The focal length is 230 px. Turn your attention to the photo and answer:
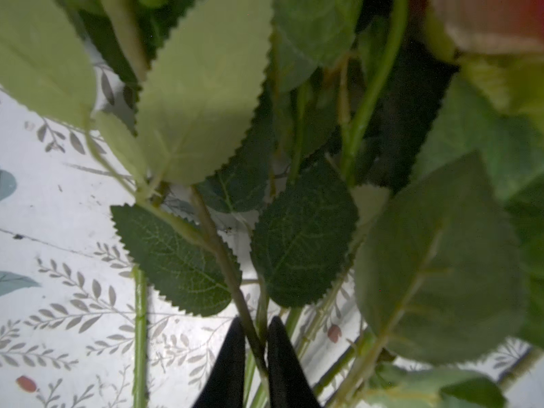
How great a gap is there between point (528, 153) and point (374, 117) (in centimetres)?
4.5

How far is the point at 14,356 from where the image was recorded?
0.100 m

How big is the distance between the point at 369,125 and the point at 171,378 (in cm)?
14.5

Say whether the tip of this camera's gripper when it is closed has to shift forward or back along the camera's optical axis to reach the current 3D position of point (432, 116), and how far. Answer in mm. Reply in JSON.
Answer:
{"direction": "back", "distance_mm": 21}

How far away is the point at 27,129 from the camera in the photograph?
0.286 feet

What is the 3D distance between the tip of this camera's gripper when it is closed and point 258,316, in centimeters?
0.5

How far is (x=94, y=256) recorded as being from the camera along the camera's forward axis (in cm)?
10.1

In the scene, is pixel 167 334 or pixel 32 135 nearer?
pixel 32 135

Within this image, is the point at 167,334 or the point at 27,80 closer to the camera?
the point at 27,80

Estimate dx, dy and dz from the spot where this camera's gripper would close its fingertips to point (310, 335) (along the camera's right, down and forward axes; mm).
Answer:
(28, 18, 32)

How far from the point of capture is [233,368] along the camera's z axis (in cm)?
6.7

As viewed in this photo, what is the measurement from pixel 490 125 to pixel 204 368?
150 mm

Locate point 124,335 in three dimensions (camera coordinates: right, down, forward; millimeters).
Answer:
(-73, 61, 109)

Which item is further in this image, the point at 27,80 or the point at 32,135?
the point at 32,135

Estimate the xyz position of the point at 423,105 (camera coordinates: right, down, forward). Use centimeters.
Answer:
(4.7, -2.9, 7.4)

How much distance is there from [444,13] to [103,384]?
193mm

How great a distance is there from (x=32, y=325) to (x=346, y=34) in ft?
0.554

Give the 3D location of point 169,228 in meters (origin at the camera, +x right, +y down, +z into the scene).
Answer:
(-0.039, 0.008, 0.084)

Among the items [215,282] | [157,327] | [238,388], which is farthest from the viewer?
[157,327]

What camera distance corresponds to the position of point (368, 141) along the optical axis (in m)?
0.084

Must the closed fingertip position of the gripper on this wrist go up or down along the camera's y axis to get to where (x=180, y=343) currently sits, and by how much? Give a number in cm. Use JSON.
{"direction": "down", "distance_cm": 1.8}

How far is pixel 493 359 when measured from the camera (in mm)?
157

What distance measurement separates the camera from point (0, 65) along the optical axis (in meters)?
0.060

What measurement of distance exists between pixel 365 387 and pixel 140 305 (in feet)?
0.330

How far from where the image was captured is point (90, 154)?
0.092 metres

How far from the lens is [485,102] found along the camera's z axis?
2.63 inches

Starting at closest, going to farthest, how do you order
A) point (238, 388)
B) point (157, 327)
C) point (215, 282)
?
point (238, 388), point (215, 282), point (157, 327)
